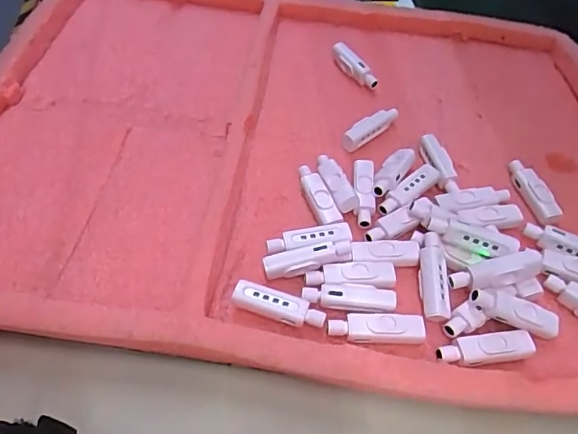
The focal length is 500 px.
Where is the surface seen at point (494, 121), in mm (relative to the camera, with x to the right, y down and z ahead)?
(178, -83, 433)

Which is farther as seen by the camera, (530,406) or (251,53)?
(251,53)

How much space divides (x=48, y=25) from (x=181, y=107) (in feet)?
0.532

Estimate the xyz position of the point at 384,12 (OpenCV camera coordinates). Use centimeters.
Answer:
(9.8, -20.8, 50.8)

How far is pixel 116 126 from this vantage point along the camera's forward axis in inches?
15.44

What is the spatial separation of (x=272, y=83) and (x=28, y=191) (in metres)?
0.211

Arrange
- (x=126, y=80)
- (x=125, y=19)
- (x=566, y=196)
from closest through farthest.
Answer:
(x=566, y=196) → (x=126, y=80) → (x=125, y=19)

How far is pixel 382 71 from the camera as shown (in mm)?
453

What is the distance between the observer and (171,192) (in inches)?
13.89

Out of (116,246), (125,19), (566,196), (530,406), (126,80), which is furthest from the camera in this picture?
(125,19)

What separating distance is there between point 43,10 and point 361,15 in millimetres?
305

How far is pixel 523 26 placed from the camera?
20.31 inches

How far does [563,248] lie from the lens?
0.337m

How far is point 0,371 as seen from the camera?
0.284 metres

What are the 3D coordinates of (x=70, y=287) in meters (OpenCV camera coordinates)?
(-0.134, 0.043, 0.306)

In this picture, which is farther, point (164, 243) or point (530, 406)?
point (164, 243)

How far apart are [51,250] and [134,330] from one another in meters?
0.090

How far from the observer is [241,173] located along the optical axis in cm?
36.2

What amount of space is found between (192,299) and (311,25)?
0.328 metres

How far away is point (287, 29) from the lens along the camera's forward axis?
48.9 centimetres

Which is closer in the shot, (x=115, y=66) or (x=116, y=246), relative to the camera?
(x=116, y=246)

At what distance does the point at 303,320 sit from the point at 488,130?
247 mm

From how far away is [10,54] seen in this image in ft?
1.335
